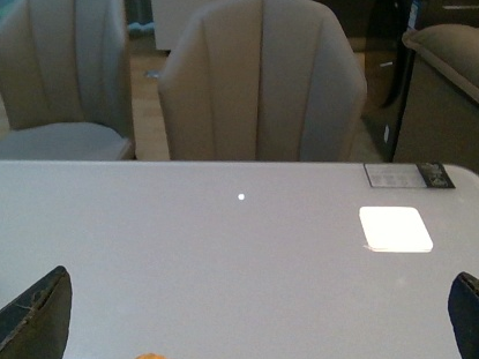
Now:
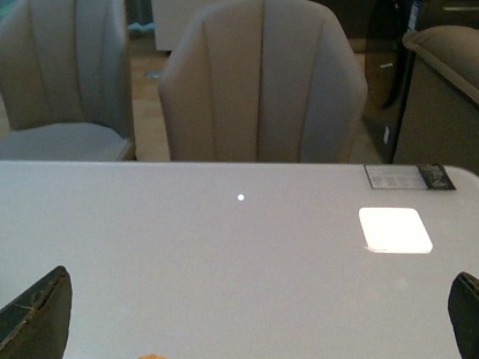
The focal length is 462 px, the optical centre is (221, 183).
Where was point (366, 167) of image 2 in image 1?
[365, 166]
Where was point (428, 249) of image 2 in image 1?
[428, 248]
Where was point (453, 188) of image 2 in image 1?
[452, 187]
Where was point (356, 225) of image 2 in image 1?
[356, 224]
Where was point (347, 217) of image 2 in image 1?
[347, 216]
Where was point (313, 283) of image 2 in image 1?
[312, 282]
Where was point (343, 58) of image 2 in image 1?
[342, 57]
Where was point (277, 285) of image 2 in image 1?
[276, 284]
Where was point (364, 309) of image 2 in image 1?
[363, 308]
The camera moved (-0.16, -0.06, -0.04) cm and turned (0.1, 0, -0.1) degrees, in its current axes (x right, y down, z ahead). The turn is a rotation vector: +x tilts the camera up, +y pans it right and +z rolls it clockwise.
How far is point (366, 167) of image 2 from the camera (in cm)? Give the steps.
Match in image 1: (365, 166)
Lens distortion: small
Corrected for the turn = (365, 166) rotated by (-0.1, 0, 0.1) degrees = (365, 167)
Shift in x = 365 - 366 = -1 px, too small to triangulate
Depth by eye ≈ 82.0 cm
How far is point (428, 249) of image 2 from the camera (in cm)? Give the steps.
Match in image 1: (428, 248)
Lens distortion: small
Corrected for the turn = (428, 248) rotated by (-0.1, 0, 0.1) degrees = (428, 249)
Shift in x = 428 - 428 = 0 px, too small to triangulate
Depth by eye ≈ 63.7 cm
